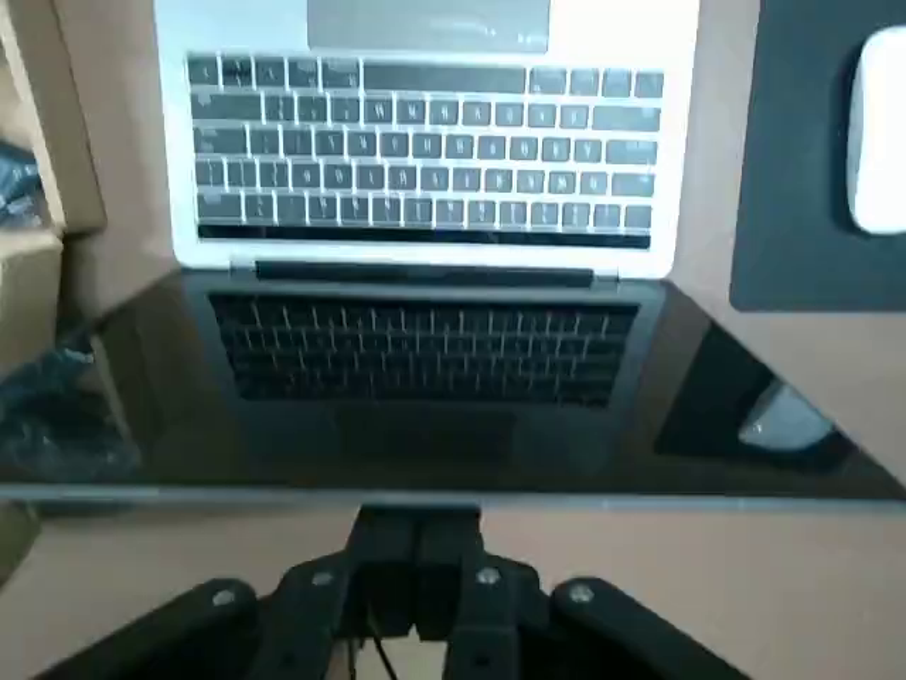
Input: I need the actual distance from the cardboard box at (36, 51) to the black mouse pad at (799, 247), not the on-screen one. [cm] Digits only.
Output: 45.0
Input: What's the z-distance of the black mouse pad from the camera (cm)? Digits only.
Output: 34.2
